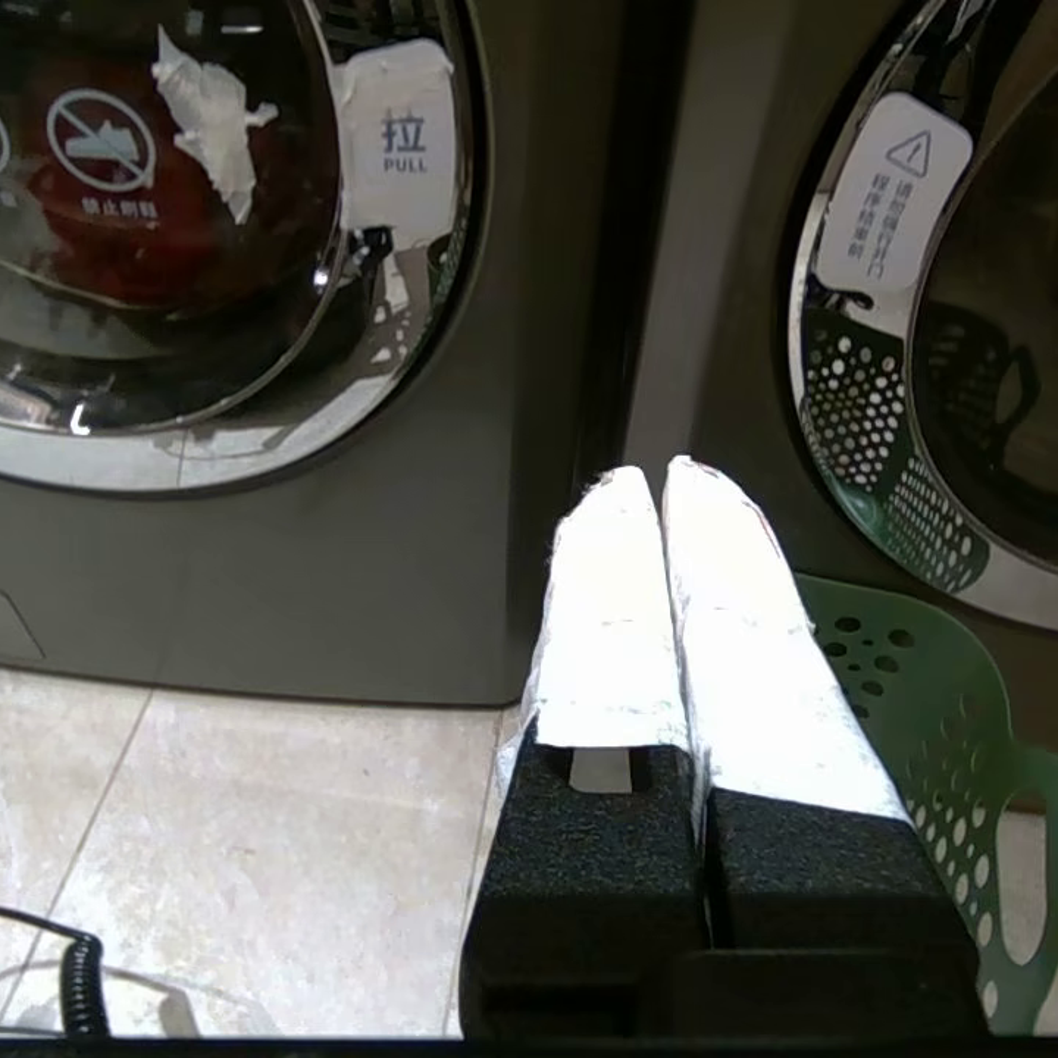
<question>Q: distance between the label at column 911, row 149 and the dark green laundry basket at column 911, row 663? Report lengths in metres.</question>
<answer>0.385 m.</answer>
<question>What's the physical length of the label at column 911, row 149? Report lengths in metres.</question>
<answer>0.095 m.</answer>
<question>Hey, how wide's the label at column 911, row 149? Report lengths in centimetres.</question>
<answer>5.2 cm.</answer>
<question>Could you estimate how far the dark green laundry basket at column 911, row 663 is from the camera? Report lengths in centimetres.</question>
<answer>69.5 cm.</answer>
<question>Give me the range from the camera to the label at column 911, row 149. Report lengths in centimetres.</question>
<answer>44.1 cm.</answer>
